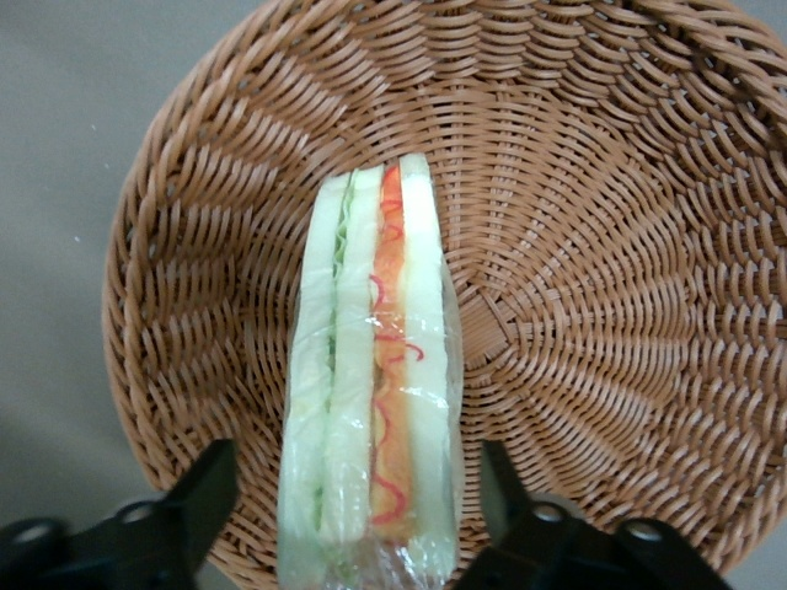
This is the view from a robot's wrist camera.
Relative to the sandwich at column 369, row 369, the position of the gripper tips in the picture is lower.
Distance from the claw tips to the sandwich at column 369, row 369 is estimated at 1.5 inches.
